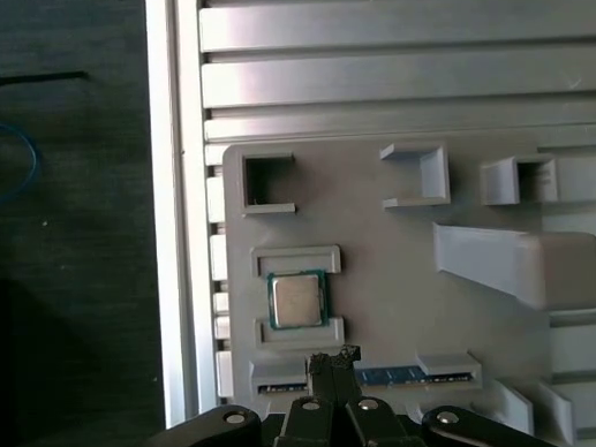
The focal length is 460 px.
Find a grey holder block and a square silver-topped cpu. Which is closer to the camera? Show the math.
Grey holder block: pixel (547, 269), depth: about 17.3 cm
Square silver-topped cpu: pixel (295, 294), depth: about 29.5 cm
Comparison: 17.3 < 29.5
Answer: grey holder block
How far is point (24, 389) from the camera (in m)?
1.124
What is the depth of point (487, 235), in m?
0.231
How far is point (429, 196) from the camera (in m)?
0.300
